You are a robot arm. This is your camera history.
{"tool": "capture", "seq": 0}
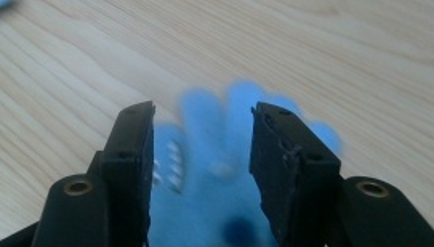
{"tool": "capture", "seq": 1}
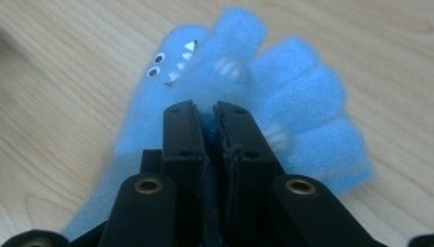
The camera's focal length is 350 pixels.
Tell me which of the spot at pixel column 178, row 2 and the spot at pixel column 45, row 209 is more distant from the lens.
spot at pixel column 178, row 2
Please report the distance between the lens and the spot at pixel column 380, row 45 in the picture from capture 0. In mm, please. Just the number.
210
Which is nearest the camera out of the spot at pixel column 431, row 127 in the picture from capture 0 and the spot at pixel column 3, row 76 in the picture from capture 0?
spot at pixel column 3, row 76 in the picture from capture 0
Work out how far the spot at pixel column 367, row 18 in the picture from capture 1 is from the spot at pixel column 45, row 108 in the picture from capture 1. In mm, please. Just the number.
197
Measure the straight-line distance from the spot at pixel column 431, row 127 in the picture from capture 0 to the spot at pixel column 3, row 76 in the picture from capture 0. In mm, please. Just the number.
220
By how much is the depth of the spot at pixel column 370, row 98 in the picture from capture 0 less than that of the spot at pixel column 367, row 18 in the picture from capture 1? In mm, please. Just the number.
30
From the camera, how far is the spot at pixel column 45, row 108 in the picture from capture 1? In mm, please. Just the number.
179
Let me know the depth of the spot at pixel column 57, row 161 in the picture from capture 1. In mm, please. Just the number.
167
